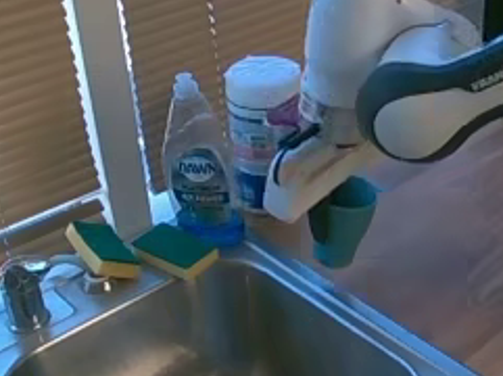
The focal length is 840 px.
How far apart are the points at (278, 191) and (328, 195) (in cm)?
10.0
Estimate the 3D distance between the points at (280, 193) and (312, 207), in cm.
11.6
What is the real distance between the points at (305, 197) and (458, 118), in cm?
22.6
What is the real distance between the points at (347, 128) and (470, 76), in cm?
19.0
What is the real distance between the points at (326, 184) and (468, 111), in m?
0.240
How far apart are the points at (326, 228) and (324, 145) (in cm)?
15.1
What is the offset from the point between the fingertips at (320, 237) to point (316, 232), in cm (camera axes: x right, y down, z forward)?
-0.5, -0.6, -1.3
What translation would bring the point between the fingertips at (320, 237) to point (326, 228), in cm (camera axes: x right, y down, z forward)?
0.8, -1.2, -2.5
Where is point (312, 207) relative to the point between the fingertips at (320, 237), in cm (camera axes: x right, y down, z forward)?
-0.9, -3.8, -4.1
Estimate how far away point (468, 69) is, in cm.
71.2
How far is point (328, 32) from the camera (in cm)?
80.7
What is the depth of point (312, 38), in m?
0.828
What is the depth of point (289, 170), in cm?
85.7
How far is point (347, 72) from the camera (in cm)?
82.4
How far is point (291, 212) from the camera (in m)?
0.880
